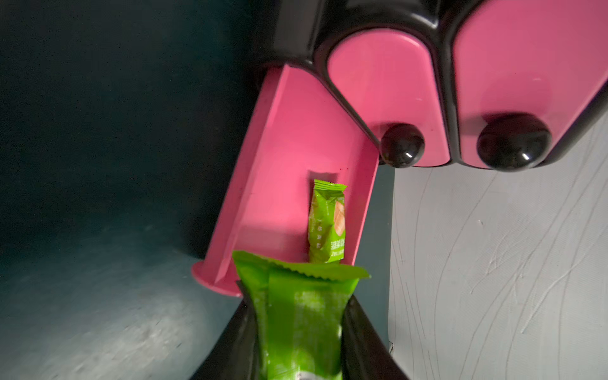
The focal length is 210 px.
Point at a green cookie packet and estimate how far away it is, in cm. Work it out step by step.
Location: (326, 217)
Edges: (308, 221), (344, 222)
Span in the image = sqrt((344 - 308)^2 + (222 - 221)^2) = 36 px
Physical span: about 3.5 cm
Depth = focal length * physical span / span in the image = 210 * 3.5 / 36 = 20.4 cm
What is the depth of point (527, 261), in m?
0.380
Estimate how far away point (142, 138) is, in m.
0.112
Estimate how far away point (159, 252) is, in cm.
12.2
